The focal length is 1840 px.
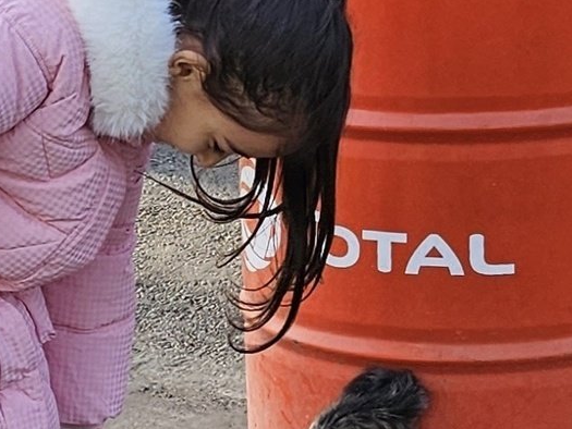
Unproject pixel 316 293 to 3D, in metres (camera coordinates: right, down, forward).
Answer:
(0.05, 0.12, 2.89)

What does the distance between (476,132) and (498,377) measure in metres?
0.39

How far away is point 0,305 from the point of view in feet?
7.45

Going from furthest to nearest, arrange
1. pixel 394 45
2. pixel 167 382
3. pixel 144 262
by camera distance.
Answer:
pixel 144 262 > pixel 167 382 > pixel 394 45

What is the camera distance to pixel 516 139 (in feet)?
8.92

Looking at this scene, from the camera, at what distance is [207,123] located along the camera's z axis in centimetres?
221

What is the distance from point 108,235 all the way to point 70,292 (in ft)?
0.32

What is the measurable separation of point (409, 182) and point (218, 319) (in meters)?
1.57

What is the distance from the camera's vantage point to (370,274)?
9.27 feet

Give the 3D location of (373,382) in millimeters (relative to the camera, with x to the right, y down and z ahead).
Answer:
(132, 256, 2815)

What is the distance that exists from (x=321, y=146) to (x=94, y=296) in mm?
421

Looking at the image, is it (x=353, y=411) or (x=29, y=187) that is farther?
(x=353, y=411)

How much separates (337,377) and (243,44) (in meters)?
0.89

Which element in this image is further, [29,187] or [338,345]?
[338,345]

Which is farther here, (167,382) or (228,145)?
(167,382)

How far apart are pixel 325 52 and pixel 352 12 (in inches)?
23.6

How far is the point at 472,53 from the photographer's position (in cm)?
268

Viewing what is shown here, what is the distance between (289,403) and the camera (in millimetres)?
2996

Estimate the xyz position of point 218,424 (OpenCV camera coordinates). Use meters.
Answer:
(-0.14, 0.42, 3.69)

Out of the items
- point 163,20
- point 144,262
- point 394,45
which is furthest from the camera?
point 144,262

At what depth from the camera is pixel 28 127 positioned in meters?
2.14

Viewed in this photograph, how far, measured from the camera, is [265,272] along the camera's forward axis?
296 centimetres

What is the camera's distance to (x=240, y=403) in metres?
3.81
